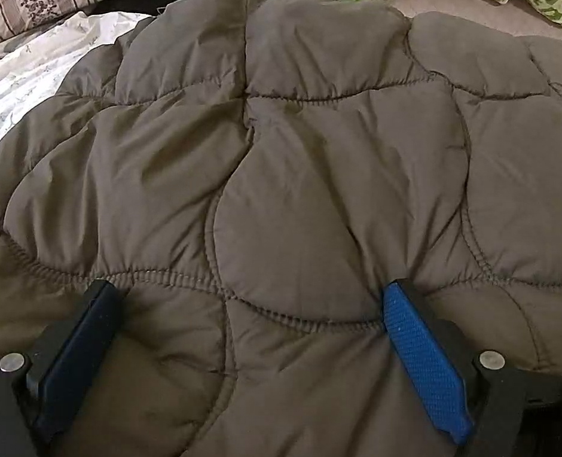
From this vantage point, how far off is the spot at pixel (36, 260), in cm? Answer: 11.4
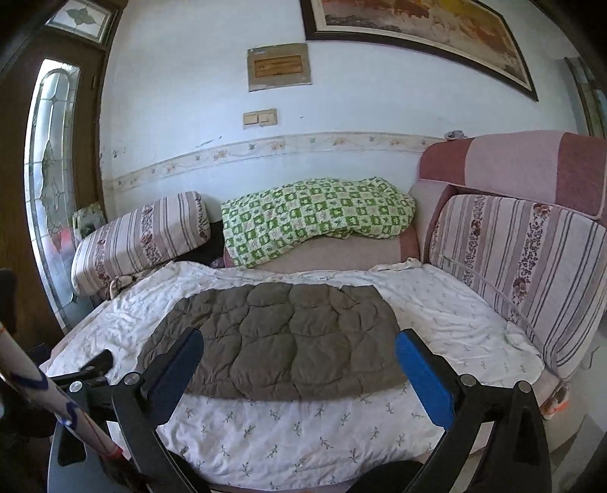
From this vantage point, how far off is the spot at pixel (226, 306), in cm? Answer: 50.9
